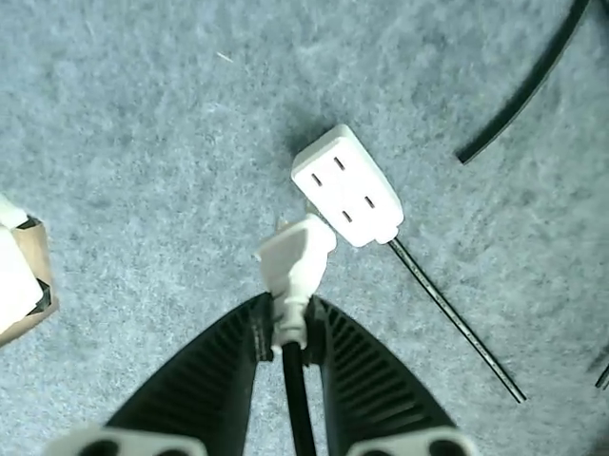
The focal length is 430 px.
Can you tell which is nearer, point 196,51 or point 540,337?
point 196,51

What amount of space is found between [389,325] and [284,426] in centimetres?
9.9

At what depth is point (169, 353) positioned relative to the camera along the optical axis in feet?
0.822

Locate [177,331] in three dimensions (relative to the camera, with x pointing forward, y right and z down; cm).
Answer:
(24.2, -7.8, 5.8)

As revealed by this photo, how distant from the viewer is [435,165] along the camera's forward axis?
0.636 ft

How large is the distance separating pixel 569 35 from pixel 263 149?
13.1 centimetres

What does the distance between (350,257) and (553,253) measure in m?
0.098

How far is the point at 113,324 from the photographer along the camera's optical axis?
243mm

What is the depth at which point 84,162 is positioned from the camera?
202 mm

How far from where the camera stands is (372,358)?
0.098 metres

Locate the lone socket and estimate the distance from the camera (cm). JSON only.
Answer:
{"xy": [346, 186], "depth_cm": 18.0}

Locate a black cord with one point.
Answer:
[296, 398]

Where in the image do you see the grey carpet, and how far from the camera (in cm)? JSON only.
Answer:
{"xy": [142, 123], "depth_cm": 19.3}

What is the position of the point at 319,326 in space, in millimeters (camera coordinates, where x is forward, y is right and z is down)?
(112, 1, 25)

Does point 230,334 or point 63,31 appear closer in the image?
point 230,334

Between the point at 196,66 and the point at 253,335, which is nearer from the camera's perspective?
the point at 253,335

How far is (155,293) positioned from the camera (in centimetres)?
23.2

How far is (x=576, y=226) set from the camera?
20.3cm

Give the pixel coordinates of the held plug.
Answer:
(296, 253)

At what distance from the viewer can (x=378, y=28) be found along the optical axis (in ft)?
0.562

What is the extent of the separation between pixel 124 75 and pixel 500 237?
7.31 inches
